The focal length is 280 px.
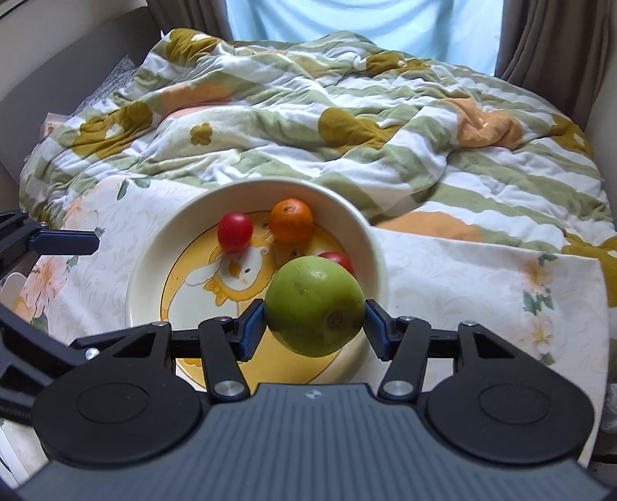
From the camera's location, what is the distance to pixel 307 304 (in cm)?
11.7

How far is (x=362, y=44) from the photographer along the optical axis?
0.868m

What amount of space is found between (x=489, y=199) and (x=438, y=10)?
0.959 meters

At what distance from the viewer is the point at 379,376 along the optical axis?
17.3cm

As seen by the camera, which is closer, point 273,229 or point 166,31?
point 273,229

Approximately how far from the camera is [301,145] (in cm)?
60.1

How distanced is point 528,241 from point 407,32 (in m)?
1.086

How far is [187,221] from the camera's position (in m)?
0.236

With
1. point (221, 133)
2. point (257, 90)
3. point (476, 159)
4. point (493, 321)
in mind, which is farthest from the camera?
point (257, 90)

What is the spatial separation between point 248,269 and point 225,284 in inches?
0.86

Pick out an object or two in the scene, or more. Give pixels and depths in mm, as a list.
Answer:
- bowl (142,278): 203 mm
- green apple (314,305): 117 mm

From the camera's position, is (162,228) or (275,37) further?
(275,37)

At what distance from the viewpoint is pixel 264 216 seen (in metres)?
0.251

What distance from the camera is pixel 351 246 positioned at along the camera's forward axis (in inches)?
8.29

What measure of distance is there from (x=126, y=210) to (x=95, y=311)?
0.130m

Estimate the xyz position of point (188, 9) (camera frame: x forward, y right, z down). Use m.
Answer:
(0.962, -0.595, -1.096)

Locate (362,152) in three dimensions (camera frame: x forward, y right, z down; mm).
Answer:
(491, 90, -150)

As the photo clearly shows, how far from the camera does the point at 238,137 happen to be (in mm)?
618
